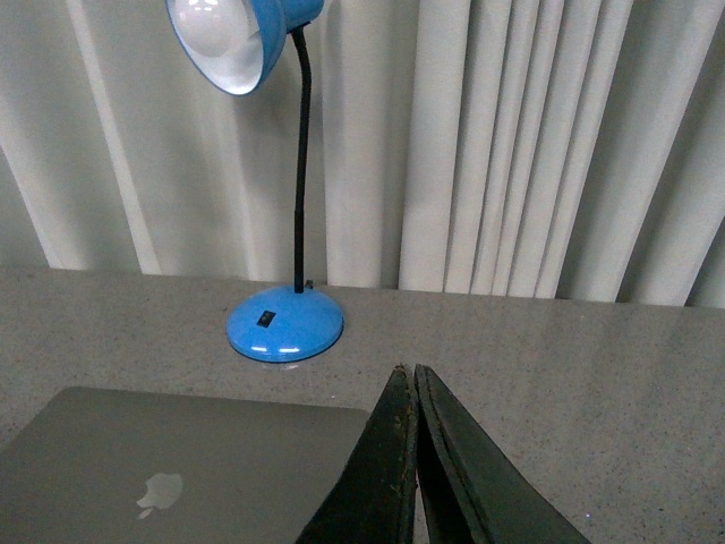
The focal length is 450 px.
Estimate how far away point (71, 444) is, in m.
0.391
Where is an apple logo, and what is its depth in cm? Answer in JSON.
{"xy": [164, 486], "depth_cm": 35.7}
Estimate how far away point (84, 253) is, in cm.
67.0
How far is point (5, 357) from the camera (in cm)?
49.8
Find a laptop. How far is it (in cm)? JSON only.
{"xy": [109, 465], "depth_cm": 37.3}
